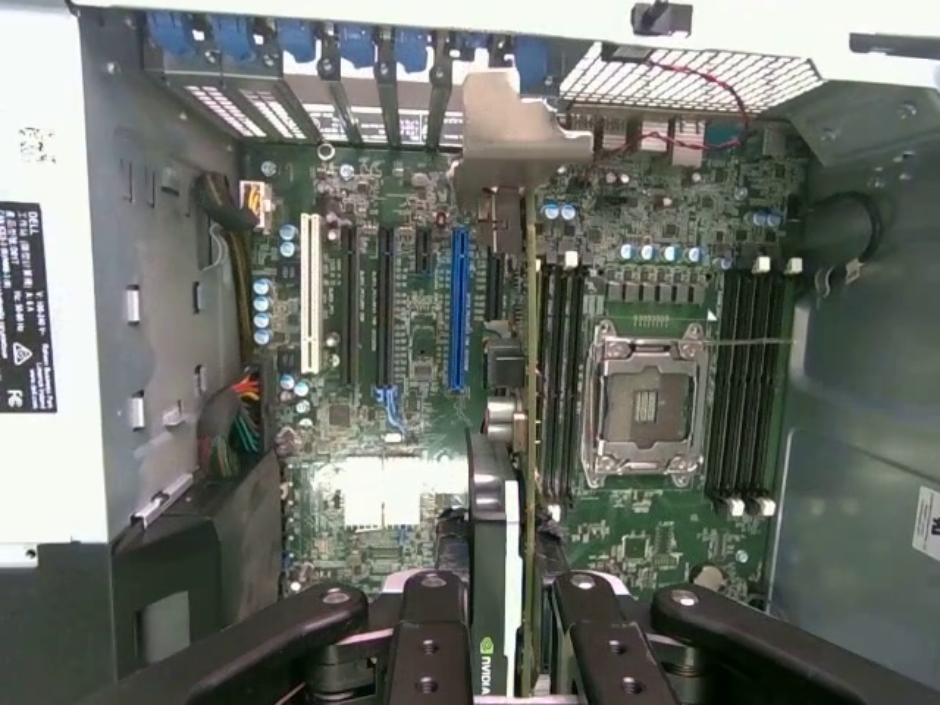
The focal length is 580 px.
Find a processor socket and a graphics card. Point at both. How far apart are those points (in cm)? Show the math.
Processor socket: at (641, 403), depth ≈ 35.0 cm
Graphics card: at (497, 589), depth ≈ 12.6 cm
Gap in the image plane ≈ 10.1 cm
Depth gap = 35.0 - 12.6 = 22.4 cm
Total distance = sqrt(gap in the image plane^2 + depth gap^2) = sqrt(10.1^2 + 22.4^2) = 24.6 cm
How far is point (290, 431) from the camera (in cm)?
33.2
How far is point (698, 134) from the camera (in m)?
0.303
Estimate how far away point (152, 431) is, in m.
0.219
